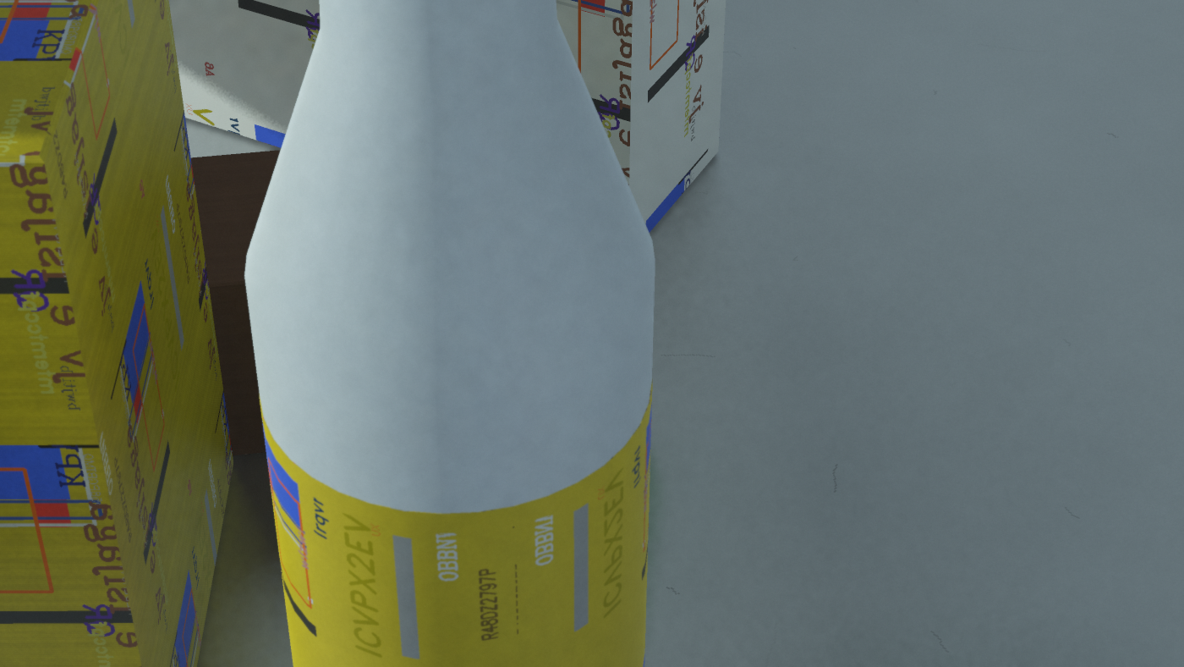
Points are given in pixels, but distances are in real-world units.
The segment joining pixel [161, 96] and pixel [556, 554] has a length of 0.135 m.
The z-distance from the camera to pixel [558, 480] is 0.305 m.
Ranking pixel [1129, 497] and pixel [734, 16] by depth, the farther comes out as pixel [734, 16].
